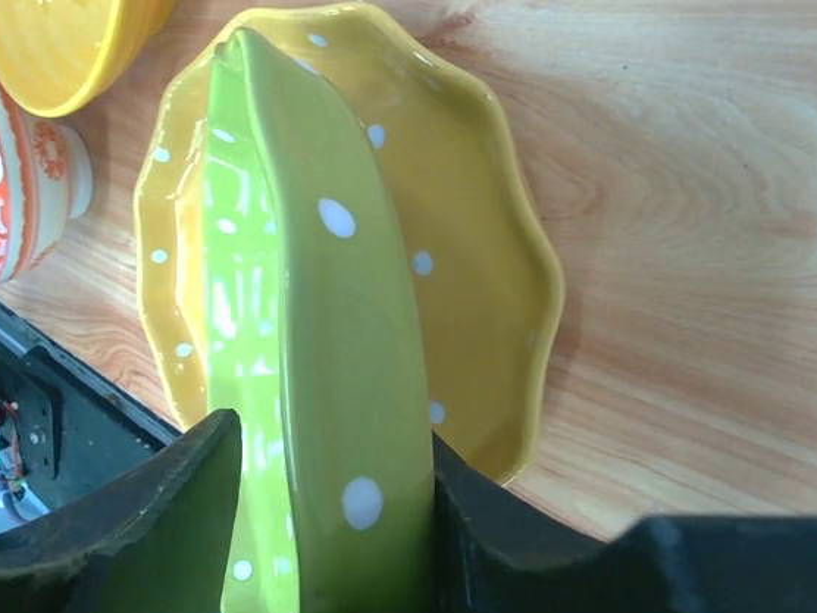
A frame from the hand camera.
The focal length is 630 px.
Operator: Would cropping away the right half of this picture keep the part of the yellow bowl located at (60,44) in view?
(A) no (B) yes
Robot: B
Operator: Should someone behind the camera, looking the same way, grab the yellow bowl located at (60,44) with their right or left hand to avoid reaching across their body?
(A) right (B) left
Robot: B
